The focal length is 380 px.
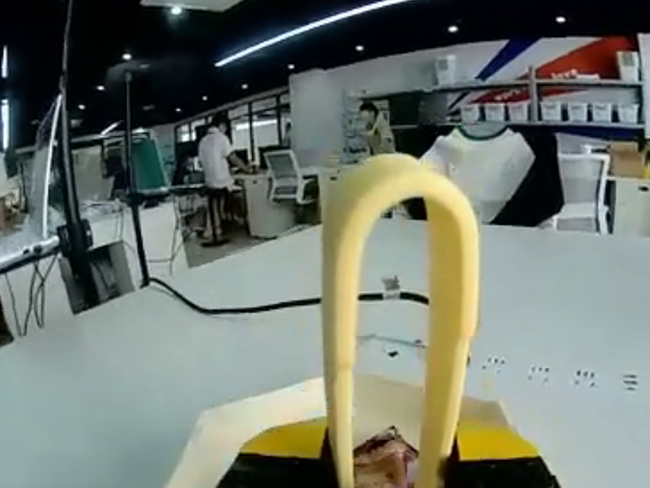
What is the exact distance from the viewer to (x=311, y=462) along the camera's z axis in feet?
0.257

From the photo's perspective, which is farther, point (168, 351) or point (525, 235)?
point (525, 235)

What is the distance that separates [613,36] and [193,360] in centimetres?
529.7

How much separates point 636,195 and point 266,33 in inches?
174.37

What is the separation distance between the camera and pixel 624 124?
3119mm

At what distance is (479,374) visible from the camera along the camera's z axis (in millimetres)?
283

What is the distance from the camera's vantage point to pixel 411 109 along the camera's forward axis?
358.2cm

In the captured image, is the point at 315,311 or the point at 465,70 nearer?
the point at 315,311

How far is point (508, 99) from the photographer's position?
13.968 ft

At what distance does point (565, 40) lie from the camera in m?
3.593

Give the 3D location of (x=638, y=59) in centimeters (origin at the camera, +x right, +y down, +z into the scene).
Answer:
(352.6, -224.8, 284.9)

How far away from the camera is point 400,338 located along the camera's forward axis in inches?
14.38

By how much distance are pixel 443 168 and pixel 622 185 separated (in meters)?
1.763

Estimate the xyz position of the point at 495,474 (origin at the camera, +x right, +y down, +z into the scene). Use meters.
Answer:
(0.035, 0.051, 0.065)

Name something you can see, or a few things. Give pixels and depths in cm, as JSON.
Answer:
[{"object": "pale paper tray", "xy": [220, 435], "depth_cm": 21.8}]

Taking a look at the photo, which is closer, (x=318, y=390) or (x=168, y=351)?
(x=318, y=390)

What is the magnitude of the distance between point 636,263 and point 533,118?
4.254 meters

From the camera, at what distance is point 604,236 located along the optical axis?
620 millimetres
